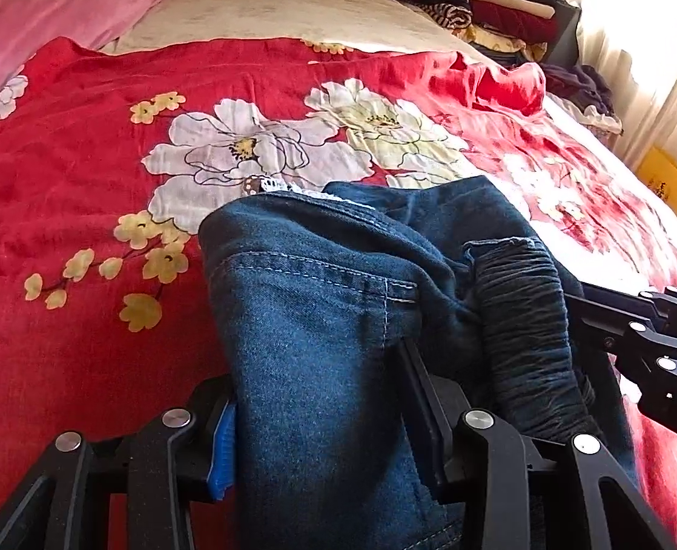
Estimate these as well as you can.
A string stretched from the point at <88, 307> to the point at <565, 106> would measure 162.5 centimeters.
A straight line from the point at <472, 264> to the point at <568, 348> would be 5.2 centimeters long.
Comparing how far the point at <82, 288> and the point at <232, 340> are from the camera, the farther is the point at <82, 288>.
A straight line from the point at <567, 42> to the point at <82, 288> would be 207.3 centimeters long.
From the lens, the point at <565, 106> is about 119.0 centimeters away.
The distance from the camera to the point at <472, 264> is 14.5 centimeters.
From where the picture was taken, the point at <567, 42> is about 132.2 centimeters away.
